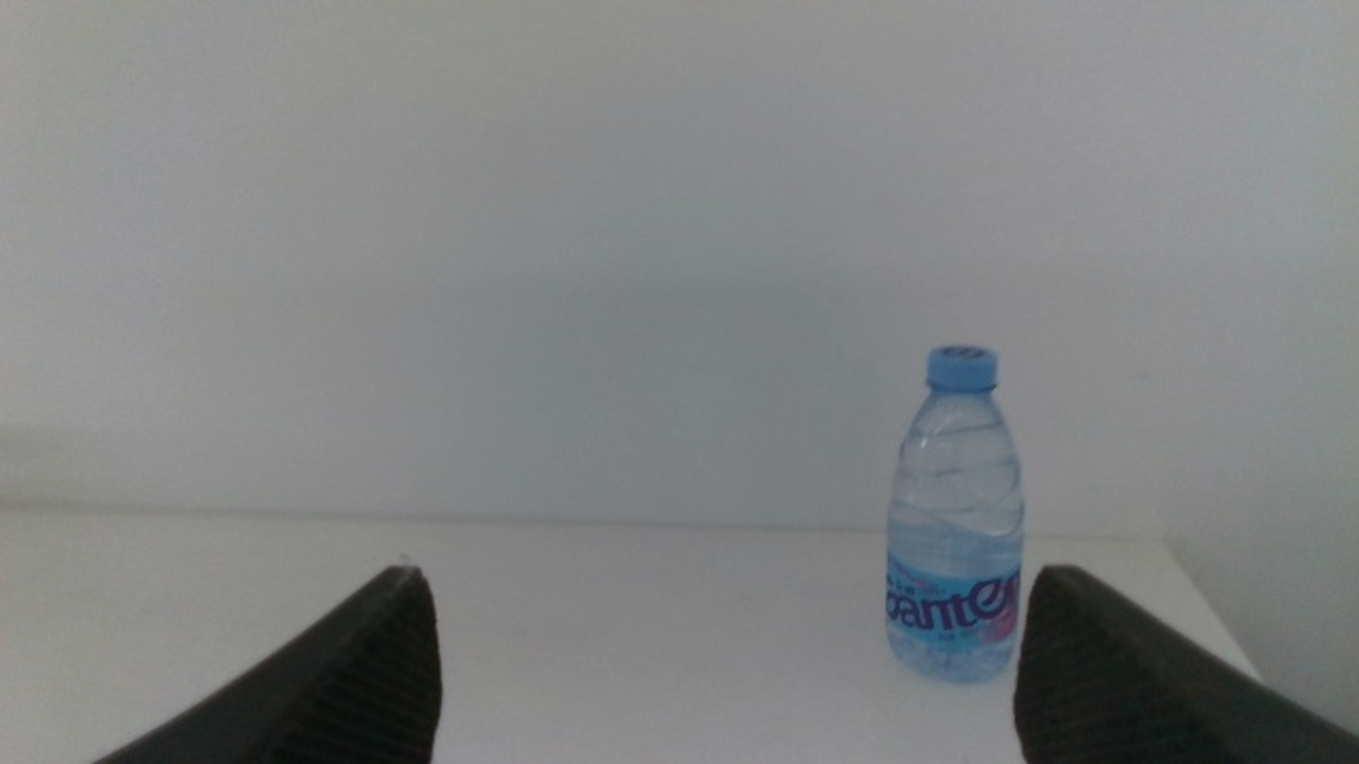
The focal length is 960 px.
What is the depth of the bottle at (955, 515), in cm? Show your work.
Physical size: about 16.2 cm
Edges: (948, 679), (964, 346)
Size in the image = sqrt((964 - 948)^2 + (679 - 346)^2) = 333 px
Depth = focal length * physical size / size in the image = 960 * 16.2 / 333 = 46.7 cm
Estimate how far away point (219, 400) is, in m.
0.669
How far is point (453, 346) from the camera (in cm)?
63.2
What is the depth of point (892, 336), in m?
0.591
